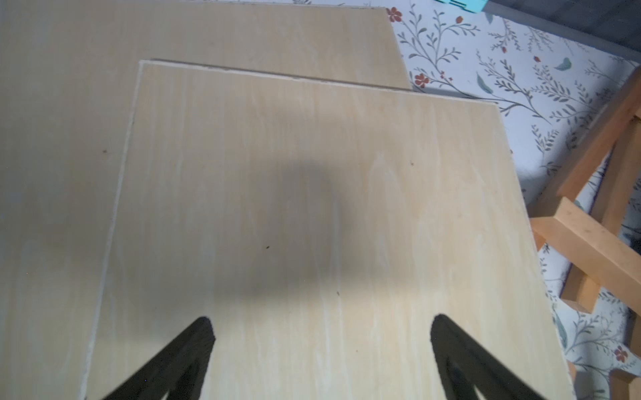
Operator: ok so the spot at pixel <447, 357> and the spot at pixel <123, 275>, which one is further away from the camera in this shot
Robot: the spot at pixel <123, 275>
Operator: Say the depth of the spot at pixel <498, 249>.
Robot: 18cm
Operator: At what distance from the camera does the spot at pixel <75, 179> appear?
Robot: 13cm
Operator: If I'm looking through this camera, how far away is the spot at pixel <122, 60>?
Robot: 16cm
